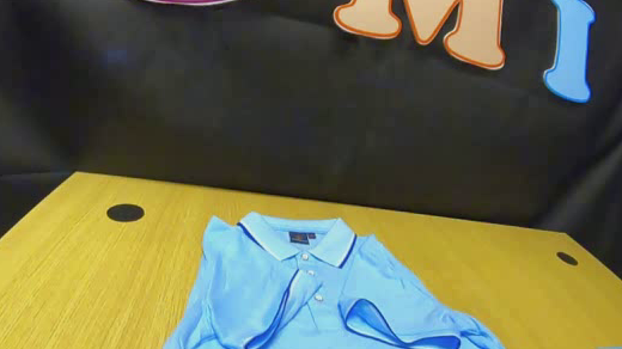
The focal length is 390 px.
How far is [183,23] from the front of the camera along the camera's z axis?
0.495 m

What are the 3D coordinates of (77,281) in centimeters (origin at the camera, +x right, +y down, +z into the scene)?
(-23.4, 11.8, 31.8)

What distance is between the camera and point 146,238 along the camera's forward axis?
428 millimetres

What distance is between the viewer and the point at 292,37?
1.745ft

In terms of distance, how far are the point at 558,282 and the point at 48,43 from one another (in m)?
0.918

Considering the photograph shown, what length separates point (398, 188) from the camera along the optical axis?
666 mm

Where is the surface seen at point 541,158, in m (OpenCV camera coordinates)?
(0.482, -0.054, 0.698)

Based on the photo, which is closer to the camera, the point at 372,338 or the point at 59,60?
the point at 372,338

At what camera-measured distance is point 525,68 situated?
24.11 inches

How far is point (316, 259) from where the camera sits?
1.520 feet

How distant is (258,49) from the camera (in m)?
0.531

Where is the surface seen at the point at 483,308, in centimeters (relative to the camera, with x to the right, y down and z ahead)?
(22.6, 18.4, 42.5)

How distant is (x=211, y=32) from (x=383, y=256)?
42.8 centimetres

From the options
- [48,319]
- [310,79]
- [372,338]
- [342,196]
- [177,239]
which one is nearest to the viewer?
[48,319]

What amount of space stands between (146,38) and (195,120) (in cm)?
16.3

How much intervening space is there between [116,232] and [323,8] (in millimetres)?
454

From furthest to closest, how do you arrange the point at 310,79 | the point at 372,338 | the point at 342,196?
the point at 342,196
the point at 310,79
the point at 372,338

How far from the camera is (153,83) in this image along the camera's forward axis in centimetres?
52.3

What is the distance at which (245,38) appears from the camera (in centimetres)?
52.1

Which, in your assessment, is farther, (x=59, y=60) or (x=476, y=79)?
(x=476, y=79)

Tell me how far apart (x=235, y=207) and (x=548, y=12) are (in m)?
0.730

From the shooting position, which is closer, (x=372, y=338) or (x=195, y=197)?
(x=372, y=338)

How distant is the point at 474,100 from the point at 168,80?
0.502 meters
